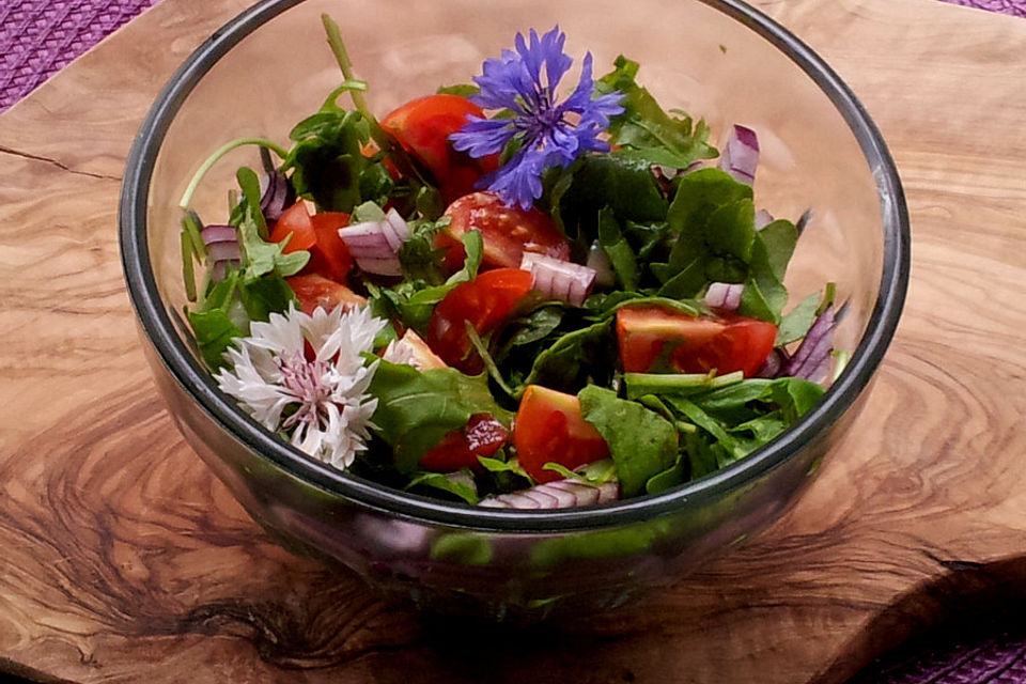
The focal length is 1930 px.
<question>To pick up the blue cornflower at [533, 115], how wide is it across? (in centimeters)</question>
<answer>~4.2 centimeters</answer>
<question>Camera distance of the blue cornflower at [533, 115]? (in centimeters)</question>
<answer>~47.3 centimeters</answer>
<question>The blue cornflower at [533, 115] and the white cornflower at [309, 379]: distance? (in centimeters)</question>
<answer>~9.4 centimeters</answer>
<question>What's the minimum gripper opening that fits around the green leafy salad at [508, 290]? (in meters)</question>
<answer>~0.156 meters</answer>
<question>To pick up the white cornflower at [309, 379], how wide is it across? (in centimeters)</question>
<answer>~3.5 centimeters</answer>
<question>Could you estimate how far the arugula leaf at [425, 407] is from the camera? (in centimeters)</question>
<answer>~42.7 centimeters</answer>
